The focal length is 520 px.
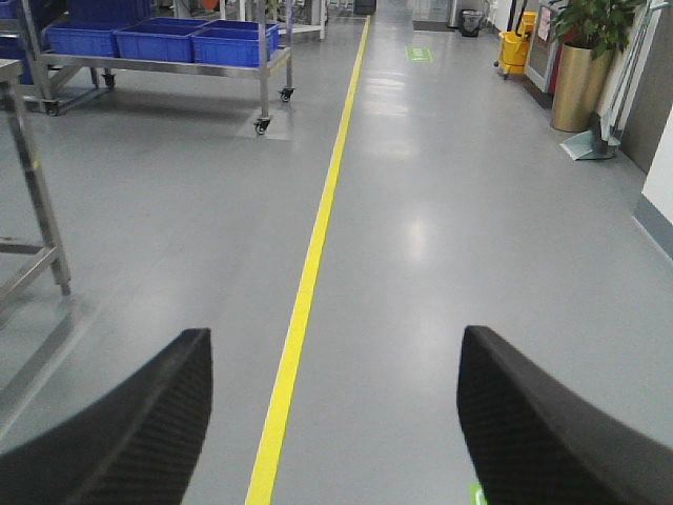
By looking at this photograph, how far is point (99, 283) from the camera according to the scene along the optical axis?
187.3 centimetres

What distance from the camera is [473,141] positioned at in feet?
10.803

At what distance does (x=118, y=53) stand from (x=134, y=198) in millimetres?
1323

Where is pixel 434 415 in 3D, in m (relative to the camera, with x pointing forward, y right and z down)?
(1.416, 0.267, 0.487)

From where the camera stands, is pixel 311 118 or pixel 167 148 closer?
pixel 167 148

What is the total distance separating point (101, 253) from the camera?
204.8cm

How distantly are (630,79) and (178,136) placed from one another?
2.660m

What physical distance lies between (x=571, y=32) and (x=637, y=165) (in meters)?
1.137

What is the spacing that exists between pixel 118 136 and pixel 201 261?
1.547 m

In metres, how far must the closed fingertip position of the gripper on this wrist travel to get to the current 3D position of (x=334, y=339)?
1.569

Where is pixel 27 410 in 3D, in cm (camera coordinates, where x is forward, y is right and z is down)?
(138.2, -81.2, 46.3)

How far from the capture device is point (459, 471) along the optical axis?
1271mm

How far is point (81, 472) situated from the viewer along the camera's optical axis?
65 millimetres

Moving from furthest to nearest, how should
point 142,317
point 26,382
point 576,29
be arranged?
1. point 576,29
2. point 142,317
3. point 26,382

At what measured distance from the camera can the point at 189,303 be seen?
1.790 metres

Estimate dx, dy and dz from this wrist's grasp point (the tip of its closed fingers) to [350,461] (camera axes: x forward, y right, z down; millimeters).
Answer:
(1165, 35, 526)

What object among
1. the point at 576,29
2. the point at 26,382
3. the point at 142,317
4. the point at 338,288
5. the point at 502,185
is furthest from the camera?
the point at 576,29

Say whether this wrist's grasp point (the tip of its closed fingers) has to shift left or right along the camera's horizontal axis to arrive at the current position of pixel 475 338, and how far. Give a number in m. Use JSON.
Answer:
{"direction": "right", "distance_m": 0.029}

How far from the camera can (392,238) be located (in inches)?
87.43

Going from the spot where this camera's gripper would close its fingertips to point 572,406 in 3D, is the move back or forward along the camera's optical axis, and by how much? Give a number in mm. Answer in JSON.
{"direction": "back", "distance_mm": 35}

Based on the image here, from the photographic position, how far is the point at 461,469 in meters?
1.277

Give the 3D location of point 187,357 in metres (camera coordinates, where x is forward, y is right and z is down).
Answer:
(0.100, -0.028, 0.023)

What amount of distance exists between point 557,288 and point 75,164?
7.914ft

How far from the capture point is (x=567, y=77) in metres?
3.389

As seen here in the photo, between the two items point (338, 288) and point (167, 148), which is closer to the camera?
point (338, 288)

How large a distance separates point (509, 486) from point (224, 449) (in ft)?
4.392

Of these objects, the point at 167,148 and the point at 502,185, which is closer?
the point at 502,185
